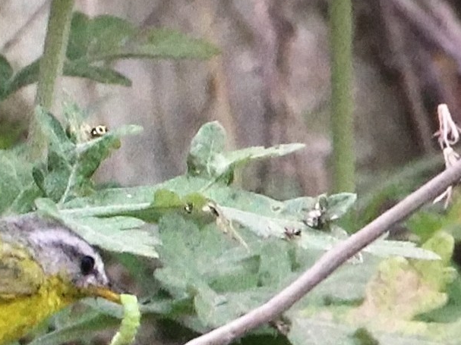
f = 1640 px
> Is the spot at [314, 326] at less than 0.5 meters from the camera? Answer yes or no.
Yes.
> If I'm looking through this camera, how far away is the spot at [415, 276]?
33.4 centimeters.
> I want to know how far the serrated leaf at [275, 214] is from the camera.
35.0 centimeters.
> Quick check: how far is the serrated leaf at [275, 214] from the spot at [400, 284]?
3.2 centimeters.
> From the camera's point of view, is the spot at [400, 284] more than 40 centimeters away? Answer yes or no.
No.
